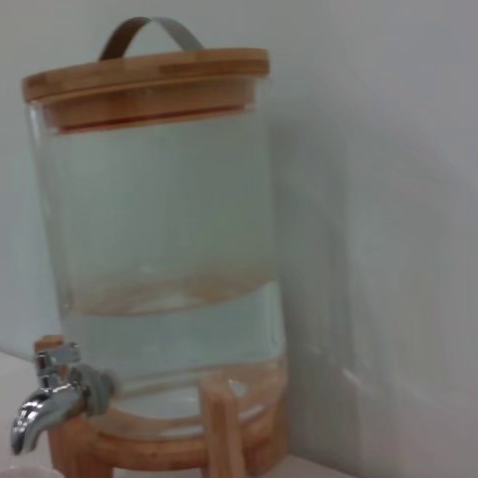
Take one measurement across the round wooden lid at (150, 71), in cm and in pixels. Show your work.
Real span ≈ 14.4 cm
Edges: (23, 87), (268, 57)
Apparent span = √((268 - 23)² + (87 - 57)²) = 247 px
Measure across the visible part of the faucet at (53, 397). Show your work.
Real span ≈ 4.1 cm
Edges: (33, 359), (65, 420)
Apparent span = √((65 - 33)² + (420 - 359)²) = 69 px
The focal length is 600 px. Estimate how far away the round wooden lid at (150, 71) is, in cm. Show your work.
Distance from the camera = focal length × real span / apparent span = 600 × 14.4 / 247 = 35.0 cm
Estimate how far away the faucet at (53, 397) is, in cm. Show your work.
Distance from the camera = focal length × real span / apparent span = 600 × 4.1 / 69 = 35.7 cm
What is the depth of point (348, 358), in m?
0.473
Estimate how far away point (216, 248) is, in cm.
36.8
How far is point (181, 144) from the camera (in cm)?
34.7
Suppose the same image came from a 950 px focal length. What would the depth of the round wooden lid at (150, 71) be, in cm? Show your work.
Distance from the camera = focal length × real span / apparent span = 950 × 14.4 / 247 = 55.4 cm
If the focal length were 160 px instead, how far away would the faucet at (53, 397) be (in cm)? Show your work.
Distance from the camera = focal length × real span / apparent span = 160 × 4.1 / 69 = 9.5 cm
